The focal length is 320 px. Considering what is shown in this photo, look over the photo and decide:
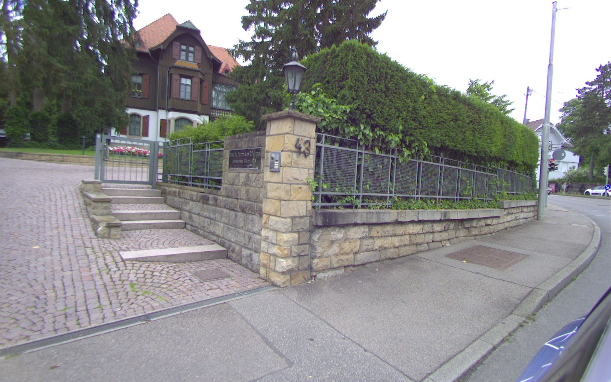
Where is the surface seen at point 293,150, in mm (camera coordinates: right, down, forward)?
(-93, -436, 3906)

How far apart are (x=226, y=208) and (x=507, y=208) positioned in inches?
315

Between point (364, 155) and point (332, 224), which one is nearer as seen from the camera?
point (332, 224)

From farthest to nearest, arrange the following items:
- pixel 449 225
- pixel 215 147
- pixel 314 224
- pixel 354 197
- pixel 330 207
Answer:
pixel 449 225
pixel 215 147
pixel 354 197
pixel 330 207
pixel 314 224

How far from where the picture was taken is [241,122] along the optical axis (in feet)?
19.2

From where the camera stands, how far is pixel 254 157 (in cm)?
458

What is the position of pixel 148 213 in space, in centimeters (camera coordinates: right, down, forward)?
(-312, 52, 645)

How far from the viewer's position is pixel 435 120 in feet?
19.5

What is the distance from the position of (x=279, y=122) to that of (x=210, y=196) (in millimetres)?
2400

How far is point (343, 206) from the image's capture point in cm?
465

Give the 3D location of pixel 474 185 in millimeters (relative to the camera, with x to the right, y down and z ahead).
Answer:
(4162, -37, 7612)

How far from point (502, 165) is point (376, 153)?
5.96m

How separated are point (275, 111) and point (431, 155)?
3724mm

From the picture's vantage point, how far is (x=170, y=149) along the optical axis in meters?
8.06

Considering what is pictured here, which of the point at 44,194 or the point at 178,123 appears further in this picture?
the point at 178,123

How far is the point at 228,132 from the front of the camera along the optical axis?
18.7 feet

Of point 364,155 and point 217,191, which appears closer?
point 364,155

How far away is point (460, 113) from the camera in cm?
651

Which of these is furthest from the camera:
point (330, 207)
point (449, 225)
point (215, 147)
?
point (449, 225)

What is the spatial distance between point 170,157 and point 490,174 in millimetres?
8237

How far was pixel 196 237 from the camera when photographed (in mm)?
5698

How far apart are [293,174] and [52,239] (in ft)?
11.7

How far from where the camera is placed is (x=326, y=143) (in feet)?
14.6
